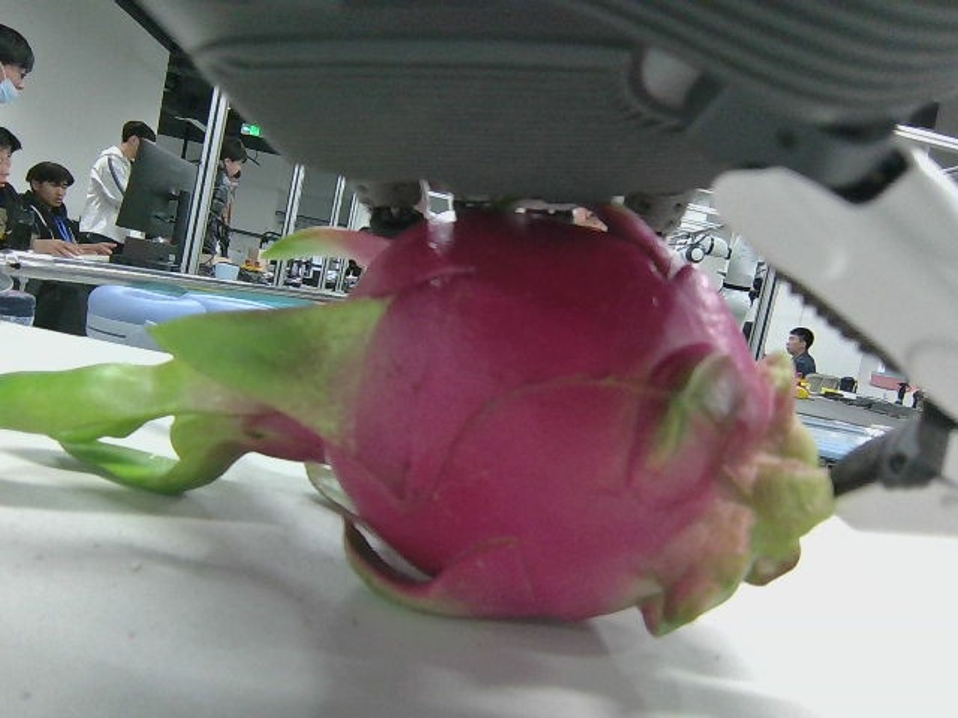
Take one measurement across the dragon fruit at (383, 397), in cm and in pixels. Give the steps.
True size ≈ 18.4 cm
Endpoints: (75, 369), (808, 436)
Size in pixels = √((808 - 75)² + (436 - 369)²) = 736 px
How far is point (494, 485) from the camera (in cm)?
12.6
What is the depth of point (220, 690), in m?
0.124
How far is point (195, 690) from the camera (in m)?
0.122
